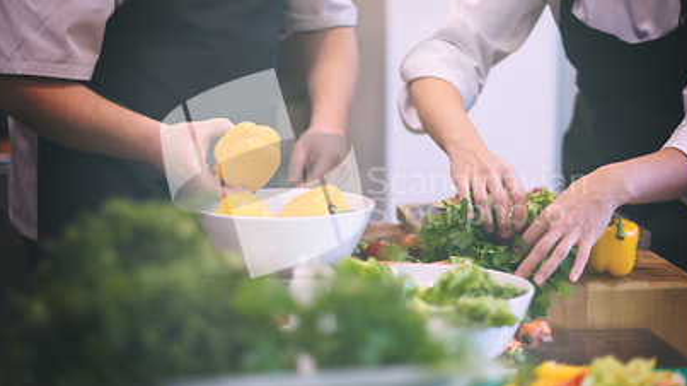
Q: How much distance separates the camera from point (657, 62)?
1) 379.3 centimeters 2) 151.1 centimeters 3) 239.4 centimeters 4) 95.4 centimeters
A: 2)
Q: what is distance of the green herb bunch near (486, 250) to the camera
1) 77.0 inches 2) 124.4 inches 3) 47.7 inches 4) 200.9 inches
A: 3)
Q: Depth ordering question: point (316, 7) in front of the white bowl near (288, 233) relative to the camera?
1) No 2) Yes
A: 1)
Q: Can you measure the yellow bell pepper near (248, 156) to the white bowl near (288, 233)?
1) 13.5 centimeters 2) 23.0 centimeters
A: 1)
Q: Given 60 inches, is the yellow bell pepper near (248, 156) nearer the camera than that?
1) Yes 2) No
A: 1)
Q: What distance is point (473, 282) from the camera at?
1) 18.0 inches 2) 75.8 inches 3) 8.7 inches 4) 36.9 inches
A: 4)
